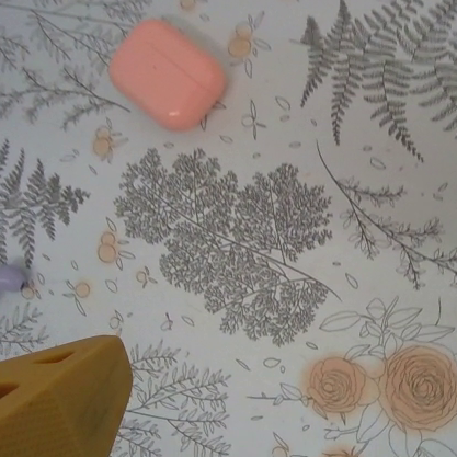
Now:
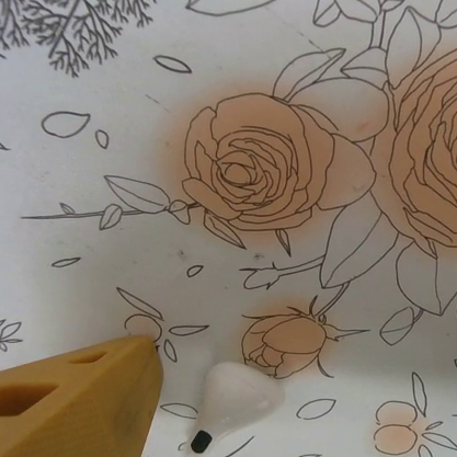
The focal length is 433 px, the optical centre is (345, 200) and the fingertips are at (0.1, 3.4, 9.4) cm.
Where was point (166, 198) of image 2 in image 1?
[300, 394]
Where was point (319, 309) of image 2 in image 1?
[355, 453]
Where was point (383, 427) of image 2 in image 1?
out of view
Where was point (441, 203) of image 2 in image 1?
[406, 407]
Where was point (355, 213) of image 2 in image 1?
[372, 408]
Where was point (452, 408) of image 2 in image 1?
out of view
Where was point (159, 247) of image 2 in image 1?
[293, 415]
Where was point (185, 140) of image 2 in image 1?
[311, 372]
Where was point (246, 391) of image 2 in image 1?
out of view
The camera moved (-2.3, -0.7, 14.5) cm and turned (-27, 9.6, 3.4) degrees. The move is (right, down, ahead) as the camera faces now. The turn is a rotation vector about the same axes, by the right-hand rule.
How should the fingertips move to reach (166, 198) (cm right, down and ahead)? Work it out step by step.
In image 1: (300, 394)
Lens distortion: small
With the camera's turn undone = (300, 394) rotated by (27, -9.6, -3.4) degrees = (236, 184)
Parallax in x = 236 - 166 = 70 px
Pixels from centre = 236 - 345 = -109 px
Depth = (focal length × move right - pixels from centre × move ahead) / parallax = (433 × (-2.3) - (-109) × 14.5) / 70 = (-995.9 - (-1580.5)) / 70 = 584.6 / 70 = 8.4 cm
Right of the camera = (x - centre x) × depth / focal length = (166 - 345) × 8.4 / 433 = -3.5 cm
Down from the camera = (y - centre y) × depth / focal length = (198 - 200) × 8.4 / 433 = 0.0 cm
Offset = (right, down, depth) - fingertips = (-3.5, 0.0, 8.4) - (0.1, 3.4, 9.4) = (-3.6, -3.4, -1.0) cm
Would the fingertips close on that exact spot? no
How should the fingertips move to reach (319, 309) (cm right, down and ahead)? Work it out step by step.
In image 1: (355, 453)
Lens distortion: small
With the camera's turn undone = (355, 453) rotated by (27, -9.6, -3.4) degrees = (292, 227)
Parallax in y = 227 - 309 = -82 px
Pixels from centre = 227 - 200 = 27 px
Depth = (focal length × move down - pixels from centre × move ahead) / parallax = (433 × (-0.7) - 27 × 14.5) / (-82) = (-303.1 - 391.5) / (-82) = -694.6 / (-82) = 8.5 cm
Right of the camera = (x - centre x) × depth / focal length = (319 - 345) × 8.5 / 433 = -0.5 cm
Down from the camera = (y - centre y) × depth / focal length = (309 - 200) × 8.5 / 433 = 2.1 cm
Offset = (right, down, depth) - fingertips = (-0.5, 2.1, 8.5) - (0.1, 3.4, 9.4) = (-0.6, -1.3, -0.9) cm
Would the fingertips close on that exact spot? maybe
